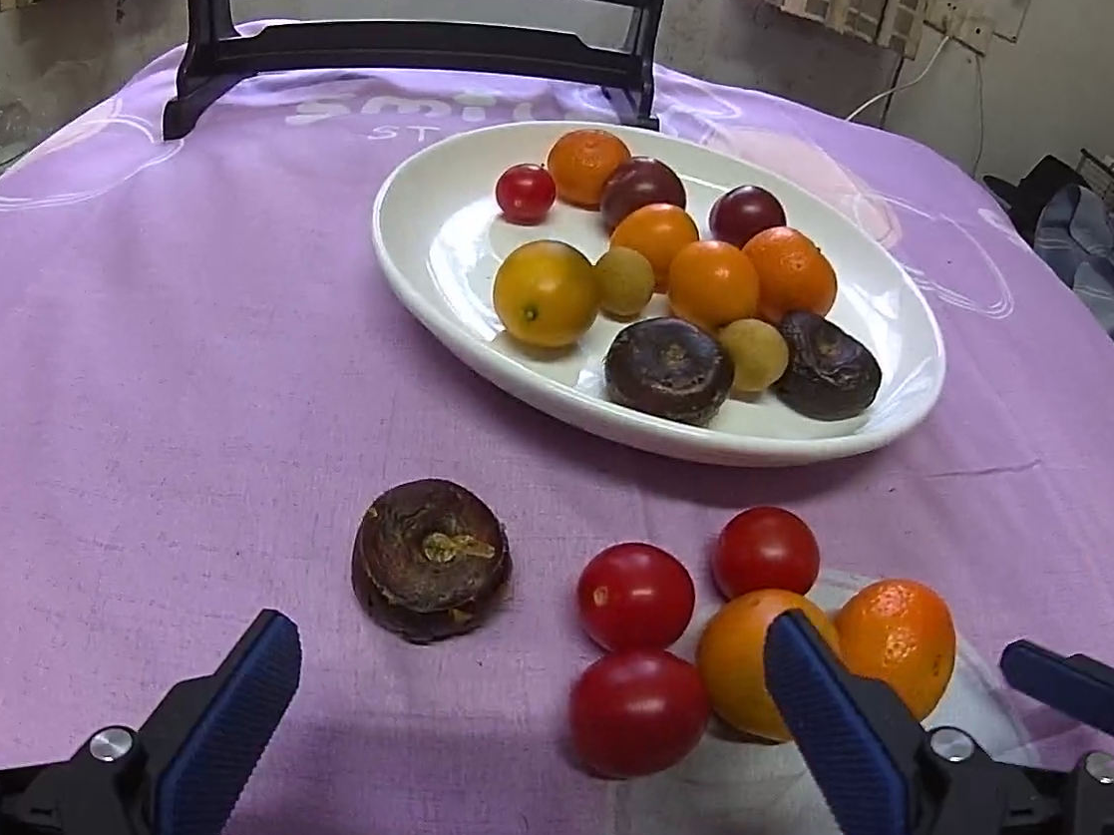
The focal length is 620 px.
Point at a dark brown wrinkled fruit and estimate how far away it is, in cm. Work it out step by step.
Position in the image: (431, 559)
Edges: (397, 632), (463, 488)
Apparent span = √((463 − 397)² + (632 − 488)²) = 158 px
Real span ≈ 4.1 cm
Depth = focal length × real span ÷ apparent span = 620 × 4.1 ÷ 158 = 16.1 cm
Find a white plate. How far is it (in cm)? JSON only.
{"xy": [442, 238], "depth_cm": 25.9}
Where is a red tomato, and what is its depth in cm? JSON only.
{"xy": [641, 707], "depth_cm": 12.2}
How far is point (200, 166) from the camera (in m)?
0.294
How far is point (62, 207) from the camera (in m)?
0.255
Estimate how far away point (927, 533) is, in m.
0.198
